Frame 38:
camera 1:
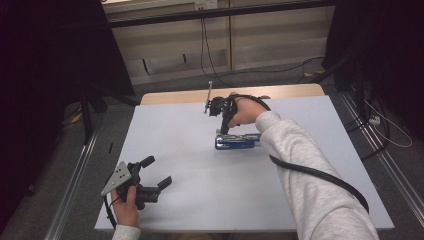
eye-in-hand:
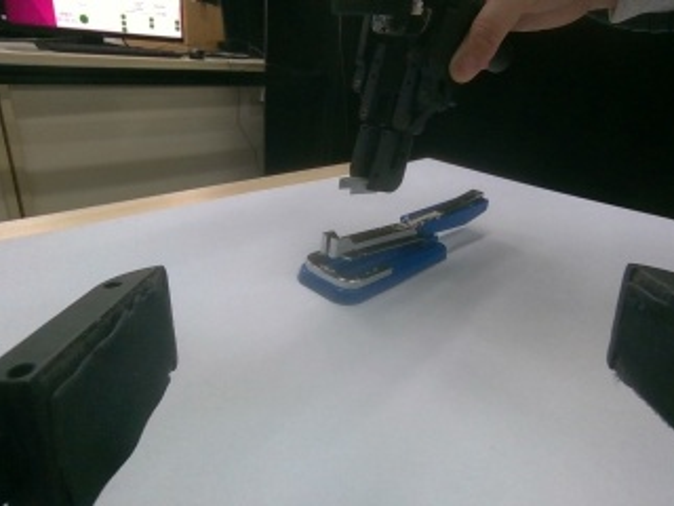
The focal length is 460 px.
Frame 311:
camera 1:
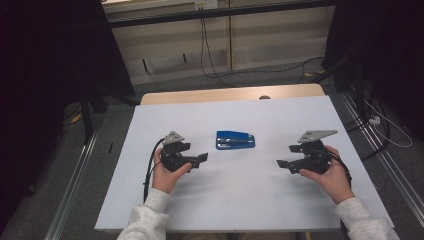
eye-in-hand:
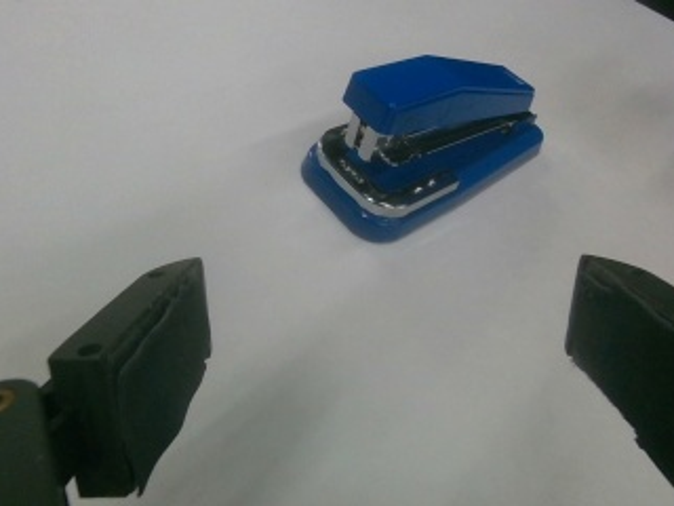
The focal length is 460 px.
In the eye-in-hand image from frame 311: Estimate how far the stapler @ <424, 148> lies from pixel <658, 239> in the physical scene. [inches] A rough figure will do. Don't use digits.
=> Five inches.
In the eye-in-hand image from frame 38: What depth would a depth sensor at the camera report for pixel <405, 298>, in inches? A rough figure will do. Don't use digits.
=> Thirteen inches.
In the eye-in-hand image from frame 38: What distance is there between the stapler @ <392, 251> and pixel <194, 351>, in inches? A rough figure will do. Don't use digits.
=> Seven inches.
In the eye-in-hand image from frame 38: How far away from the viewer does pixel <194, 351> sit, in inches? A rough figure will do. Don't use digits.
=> Ten inches.
